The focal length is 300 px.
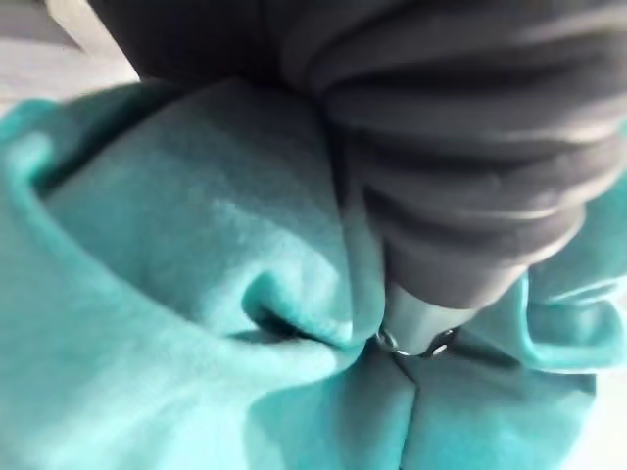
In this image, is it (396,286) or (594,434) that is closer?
(396,286)

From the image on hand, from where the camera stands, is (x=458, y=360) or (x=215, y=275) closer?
(x=215, y=275)

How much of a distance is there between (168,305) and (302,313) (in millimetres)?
24

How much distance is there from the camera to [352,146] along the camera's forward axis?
0.060m

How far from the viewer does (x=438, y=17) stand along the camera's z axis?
3.7 centimetres

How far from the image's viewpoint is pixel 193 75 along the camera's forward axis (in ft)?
0.229

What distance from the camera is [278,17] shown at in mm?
48

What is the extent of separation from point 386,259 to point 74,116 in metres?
0.066

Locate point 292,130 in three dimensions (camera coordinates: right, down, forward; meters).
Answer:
(-0.006, -0.024, 0.063)

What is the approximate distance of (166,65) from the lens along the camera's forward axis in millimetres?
70

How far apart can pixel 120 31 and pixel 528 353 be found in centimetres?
12.5

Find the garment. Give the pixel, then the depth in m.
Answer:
(197, 295), 0.051 m

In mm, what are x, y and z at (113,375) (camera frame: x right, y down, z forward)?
(-32, 20, 46)

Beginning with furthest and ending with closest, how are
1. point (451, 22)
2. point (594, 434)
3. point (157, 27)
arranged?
point (594, 434)
point (157, 27)
point (451, 22)

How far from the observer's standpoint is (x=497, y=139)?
0.044 meters

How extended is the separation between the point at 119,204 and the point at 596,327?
11.8 cm

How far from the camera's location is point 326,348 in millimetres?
62

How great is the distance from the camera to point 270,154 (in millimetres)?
60
